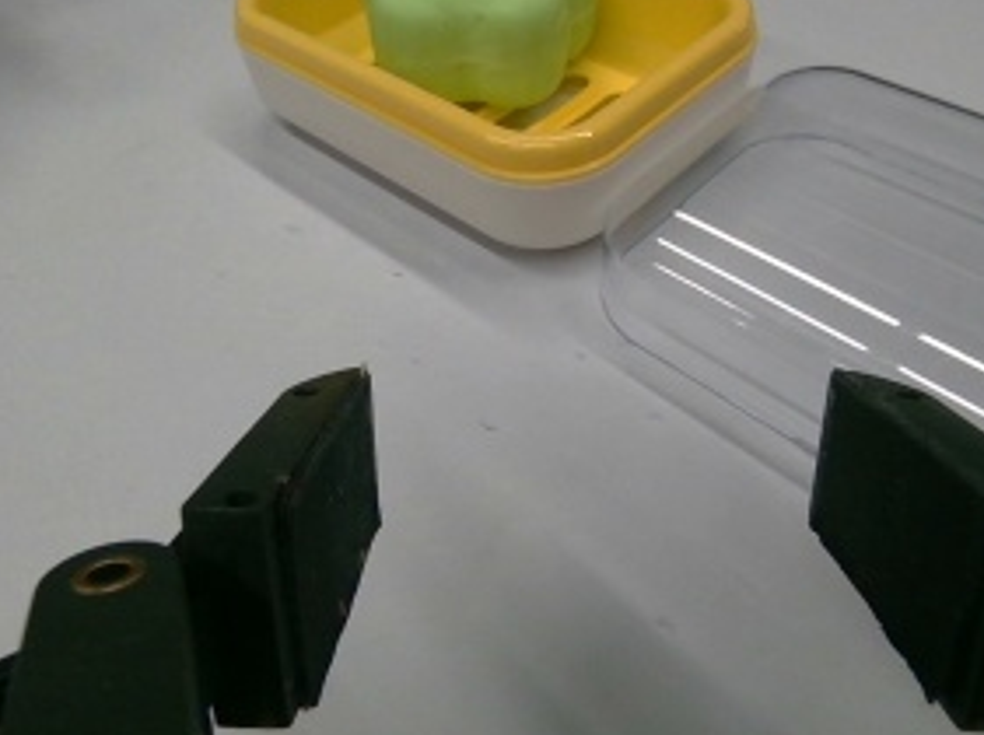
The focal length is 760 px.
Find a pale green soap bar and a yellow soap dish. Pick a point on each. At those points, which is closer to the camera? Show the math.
Pale green soap bar: pixel (477, 36), depth ≈ 19.1 cm
Yellow soap dish: pixel (523, 169), depth ≈ 16.5 cm
Comparison: 16.5 < 19.1
Closer: yellow soap dish
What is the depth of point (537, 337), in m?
0.177
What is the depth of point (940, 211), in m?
0.193
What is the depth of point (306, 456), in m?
0.078
